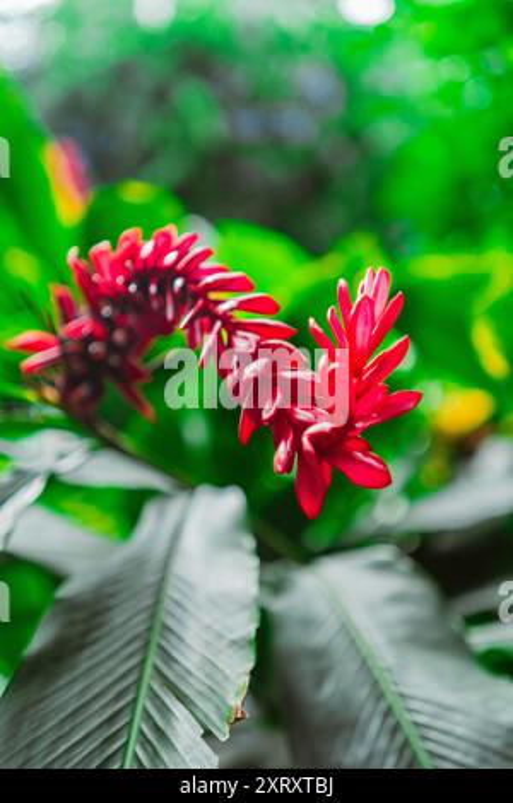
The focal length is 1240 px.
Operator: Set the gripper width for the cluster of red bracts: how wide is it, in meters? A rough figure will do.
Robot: 0.08m.
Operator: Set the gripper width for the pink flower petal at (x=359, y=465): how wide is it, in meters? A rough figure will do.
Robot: 0.02m.
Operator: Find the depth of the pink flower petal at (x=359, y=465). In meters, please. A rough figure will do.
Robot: 0.59m.
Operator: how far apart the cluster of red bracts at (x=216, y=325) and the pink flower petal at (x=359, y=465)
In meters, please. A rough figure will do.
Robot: 0.10m.
